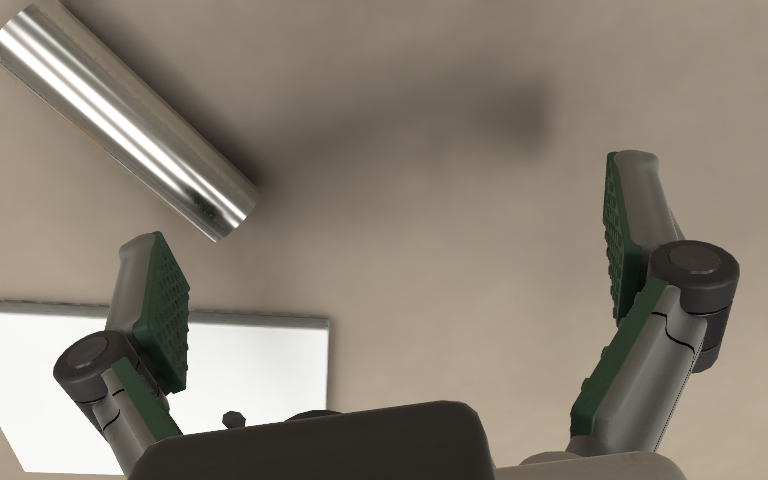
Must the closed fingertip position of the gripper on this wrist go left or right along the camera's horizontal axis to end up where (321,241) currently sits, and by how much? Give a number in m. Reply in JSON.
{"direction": "left", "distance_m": 0.027}

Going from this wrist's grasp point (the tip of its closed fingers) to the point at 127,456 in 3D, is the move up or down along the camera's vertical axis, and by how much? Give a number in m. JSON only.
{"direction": "down", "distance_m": 0.047}

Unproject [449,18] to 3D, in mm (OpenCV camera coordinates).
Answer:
(23, -77, 170)

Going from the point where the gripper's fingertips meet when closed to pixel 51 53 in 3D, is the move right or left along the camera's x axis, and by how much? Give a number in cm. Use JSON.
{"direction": "left", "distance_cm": 10.1}

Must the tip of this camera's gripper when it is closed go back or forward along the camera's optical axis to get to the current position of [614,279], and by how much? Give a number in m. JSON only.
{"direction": "back", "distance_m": 0.038}

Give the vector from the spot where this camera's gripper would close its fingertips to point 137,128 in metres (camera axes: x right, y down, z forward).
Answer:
(-0.081, -0.032, 0.005)

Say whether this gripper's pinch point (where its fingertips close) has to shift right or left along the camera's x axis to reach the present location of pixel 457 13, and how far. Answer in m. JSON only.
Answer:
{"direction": "right", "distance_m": 0.026}

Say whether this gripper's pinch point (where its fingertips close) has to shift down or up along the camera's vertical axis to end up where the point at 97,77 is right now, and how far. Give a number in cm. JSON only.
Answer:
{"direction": "up", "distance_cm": 4.7}

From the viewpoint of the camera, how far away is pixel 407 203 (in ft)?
0.690

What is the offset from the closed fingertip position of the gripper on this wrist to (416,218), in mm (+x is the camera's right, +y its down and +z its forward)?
(15, -4, 56)

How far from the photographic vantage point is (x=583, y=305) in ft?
0.802

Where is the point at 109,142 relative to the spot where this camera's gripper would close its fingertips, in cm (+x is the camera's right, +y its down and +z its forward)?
(-9.1, -2.8, 0.6)

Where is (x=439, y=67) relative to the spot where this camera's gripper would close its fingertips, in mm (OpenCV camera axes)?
(21, -58, 21)

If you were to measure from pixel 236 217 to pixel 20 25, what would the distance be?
0.085 meters

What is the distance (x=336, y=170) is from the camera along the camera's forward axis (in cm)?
20.1

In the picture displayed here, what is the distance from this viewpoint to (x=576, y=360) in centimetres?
26.6

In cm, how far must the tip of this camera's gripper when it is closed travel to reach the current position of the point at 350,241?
6.4

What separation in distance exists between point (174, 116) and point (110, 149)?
0.024 metres

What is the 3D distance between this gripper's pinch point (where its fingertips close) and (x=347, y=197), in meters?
0.054

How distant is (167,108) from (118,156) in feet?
0.077
